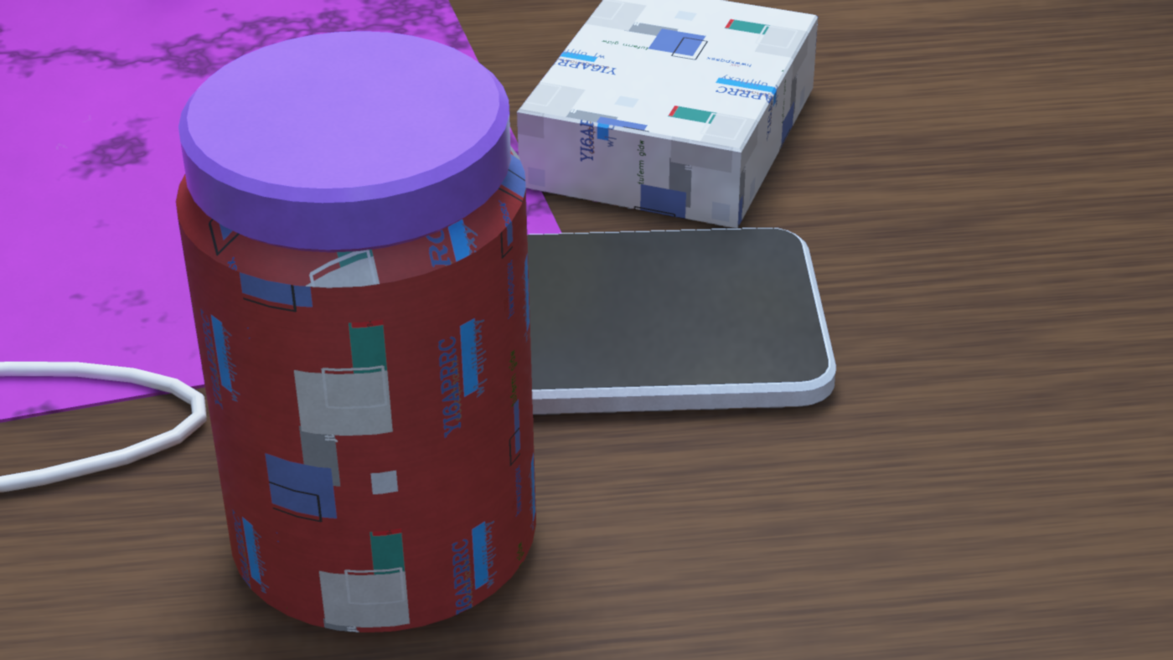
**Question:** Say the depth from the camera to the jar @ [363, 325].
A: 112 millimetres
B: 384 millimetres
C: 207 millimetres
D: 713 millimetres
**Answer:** B

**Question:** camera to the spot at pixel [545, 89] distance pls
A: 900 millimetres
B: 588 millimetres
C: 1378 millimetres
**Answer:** B

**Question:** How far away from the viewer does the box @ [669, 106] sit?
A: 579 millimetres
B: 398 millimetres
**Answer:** A

